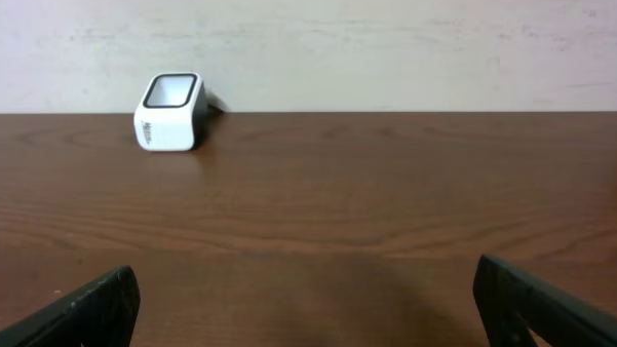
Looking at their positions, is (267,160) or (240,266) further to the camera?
(267,160)

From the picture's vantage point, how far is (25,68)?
0.59m

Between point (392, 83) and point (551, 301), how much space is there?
54.2cm

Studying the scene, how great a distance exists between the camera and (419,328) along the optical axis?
26.1 cm

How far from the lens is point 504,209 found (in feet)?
1.23

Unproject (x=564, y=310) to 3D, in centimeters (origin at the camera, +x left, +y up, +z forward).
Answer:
(-5.0, -2.7, 6.6)

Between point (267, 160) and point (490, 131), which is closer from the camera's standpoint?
point (267, 160)

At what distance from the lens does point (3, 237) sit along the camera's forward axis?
1.149 feet

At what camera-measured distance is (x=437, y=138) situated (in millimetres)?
520

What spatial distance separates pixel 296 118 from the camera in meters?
0.59

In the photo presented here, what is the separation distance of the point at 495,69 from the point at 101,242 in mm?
614

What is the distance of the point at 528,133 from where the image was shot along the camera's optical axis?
524 millimetres

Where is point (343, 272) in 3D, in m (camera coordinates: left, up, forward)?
(-0.032, -0.091, 0.308)

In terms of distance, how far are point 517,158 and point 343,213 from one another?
0.895ft

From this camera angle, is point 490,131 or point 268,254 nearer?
point 268,254

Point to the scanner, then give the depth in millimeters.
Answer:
(169, 111), 466 millimeters

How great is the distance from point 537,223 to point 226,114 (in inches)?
19.52

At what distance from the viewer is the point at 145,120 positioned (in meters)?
0.47
